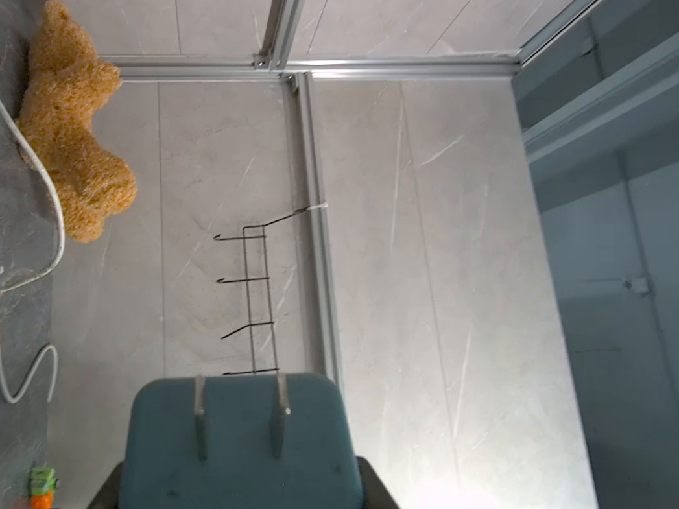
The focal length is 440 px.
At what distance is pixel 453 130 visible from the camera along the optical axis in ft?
3.156

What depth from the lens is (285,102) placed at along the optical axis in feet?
2.852

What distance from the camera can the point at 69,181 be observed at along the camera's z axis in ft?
1.624

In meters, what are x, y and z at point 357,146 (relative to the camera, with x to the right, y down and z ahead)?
(0.024, -0.203, 0.891)

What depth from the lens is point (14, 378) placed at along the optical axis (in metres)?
0.486

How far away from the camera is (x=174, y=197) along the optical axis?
77.5 centimetres

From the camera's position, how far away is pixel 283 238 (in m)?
0.817

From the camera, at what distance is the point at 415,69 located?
946mm

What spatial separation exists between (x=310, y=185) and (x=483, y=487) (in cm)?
57.8

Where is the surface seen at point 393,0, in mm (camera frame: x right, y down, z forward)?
(82, -403, 766)

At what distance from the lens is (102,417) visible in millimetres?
674

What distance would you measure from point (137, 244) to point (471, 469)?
69.7 cm

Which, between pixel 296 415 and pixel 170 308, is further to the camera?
pixel 170 308

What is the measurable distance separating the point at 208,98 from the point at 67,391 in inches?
22.67

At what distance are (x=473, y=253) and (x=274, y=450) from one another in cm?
87.7

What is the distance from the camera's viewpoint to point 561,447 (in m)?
0.891

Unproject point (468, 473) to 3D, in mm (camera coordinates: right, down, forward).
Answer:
(208, 353, 834)

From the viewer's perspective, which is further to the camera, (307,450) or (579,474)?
(579,474)

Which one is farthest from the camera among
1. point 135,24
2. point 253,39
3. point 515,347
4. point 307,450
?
point 515,347

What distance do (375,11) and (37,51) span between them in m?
0.553

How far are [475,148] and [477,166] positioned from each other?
0.121ft

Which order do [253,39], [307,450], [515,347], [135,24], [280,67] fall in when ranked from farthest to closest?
1. [515,347]
2. [280,67]
3. [253,39]
4. [135,24]
5. [307,450]
